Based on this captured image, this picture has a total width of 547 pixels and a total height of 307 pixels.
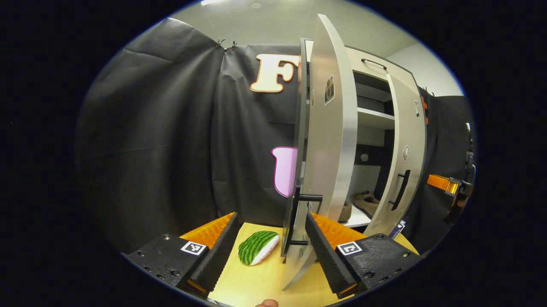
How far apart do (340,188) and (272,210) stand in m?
0.679

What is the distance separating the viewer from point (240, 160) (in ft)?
2.154

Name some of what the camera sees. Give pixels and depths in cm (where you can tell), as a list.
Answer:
- shoe cabinet (372, 81): 32.5 cm
- flat white shelf (375, 118): 37.6 cm
- pale wooden bench (257, 281)

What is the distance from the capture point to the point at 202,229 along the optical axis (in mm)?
89

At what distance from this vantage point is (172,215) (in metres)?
0.362

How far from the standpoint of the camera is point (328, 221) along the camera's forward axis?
0.111 metres

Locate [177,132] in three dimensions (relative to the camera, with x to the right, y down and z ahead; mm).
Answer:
(-358, -97, 411)

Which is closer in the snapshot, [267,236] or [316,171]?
[316,171]

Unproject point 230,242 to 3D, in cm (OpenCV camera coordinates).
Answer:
(-3.9, 8.8, 9.4)

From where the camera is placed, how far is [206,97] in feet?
1.765

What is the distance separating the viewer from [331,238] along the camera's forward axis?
81 millimetres

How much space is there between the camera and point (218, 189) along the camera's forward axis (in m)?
0.651

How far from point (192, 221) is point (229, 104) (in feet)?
2.152

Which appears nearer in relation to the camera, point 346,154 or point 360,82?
point 346,154

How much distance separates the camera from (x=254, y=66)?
591 mm

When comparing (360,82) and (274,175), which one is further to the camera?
(274,175)

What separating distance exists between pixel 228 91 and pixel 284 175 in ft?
1.865

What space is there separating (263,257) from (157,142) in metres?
0.657
